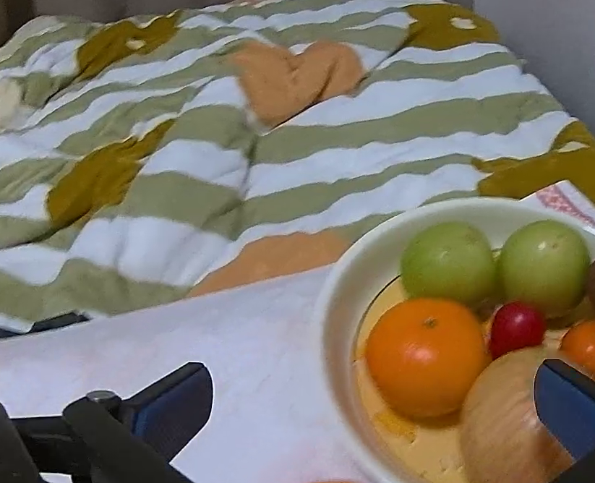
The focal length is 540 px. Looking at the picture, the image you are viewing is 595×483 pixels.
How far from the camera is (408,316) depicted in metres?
0.243

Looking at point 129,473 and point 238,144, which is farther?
point 238,144

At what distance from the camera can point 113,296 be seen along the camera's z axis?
1.768 ft

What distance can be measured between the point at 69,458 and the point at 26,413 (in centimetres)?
22.3

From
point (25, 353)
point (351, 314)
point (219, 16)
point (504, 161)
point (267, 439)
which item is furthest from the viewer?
point (219, 16)

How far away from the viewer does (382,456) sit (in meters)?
0.222

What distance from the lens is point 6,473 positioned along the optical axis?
0.228 ft

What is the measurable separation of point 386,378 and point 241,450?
8.2cm

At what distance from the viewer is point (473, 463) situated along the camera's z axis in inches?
7.63

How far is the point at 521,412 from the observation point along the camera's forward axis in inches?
7.11

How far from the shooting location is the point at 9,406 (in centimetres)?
27.9

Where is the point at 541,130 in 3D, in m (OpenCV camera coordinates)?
(0.338, -0.158, 0.693)

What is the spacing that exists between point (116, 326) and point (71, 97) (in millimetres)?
727

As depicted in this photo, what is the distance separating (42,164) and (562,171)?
2.285 ft

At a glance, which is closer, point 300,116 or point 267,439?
point 267,439

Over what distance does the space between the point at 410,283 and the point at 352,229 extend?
283mm

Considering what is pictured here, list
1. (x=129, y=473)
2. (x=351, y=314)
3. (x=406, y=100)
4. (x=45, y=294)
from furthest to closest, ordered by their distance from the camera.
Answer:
(x=406, y=100)
(x=45, y=294)
(x=351, y=314)
(x=129, y=473)

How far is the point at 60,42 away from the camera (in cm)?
103.3

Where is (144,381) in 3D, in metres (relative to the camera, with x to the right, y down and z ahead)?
(-0.087, 0.077, 0.286)

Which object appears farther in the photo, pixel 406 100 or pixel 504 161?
pixel 406 100

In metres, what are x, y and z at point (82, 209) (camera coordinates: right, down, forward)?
(-0.286, -0.042, 0.677)

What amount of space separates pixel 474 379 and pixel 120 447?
184 mm

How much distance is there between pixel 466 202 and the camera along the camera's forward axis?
0.317m
